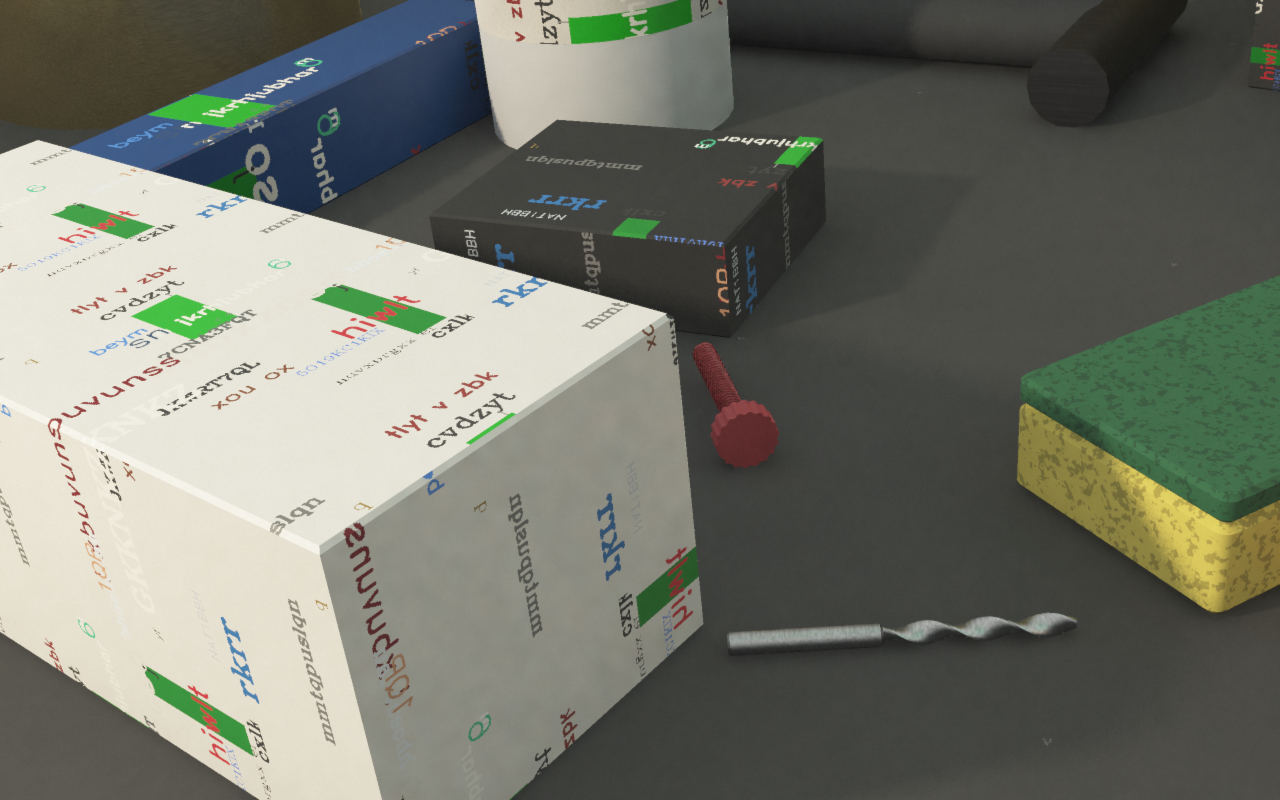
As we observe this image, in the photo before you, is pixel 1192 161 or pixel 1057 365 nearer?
pixel 1057 365

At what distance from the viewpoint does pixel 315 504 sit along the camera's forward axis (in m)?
0.21

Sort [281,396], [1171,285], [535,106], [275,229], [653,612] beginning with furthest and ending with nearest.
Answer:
[535,106] > [1171,285] > [275,229] > [653,612] > [281,396]

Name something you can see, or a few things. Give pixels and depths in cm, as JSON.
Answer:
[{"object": "bolt", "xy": [737, 419], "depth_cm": 32.6}]

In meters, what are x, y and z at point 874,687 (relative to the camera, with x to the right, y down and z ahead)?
(0.042, 0.052, 0.267)

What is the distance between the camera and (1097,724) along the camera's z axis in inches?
9.97

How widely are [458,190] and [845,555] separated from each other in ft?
0.79

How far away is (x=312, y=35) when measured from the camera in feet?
2.00

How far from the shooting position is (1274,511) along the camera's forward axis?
0.876 ft

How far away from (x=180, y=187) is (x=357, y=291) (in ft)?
0.26

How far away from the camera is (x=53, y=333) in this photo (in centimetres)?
26.8

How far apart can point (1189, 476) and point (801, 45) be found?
1.135 ft

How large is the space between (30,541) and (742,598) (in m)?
0.13

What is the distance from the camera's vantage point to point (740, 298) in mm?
387

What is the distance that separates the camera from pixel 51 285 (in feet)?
0.94

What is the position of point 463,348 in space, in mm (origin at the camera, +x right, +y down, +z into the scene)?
(-29, -9, 248)

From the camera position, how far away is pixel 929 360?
0.37 meters

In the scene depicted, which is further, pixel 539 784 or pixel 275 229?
pixel 275 229
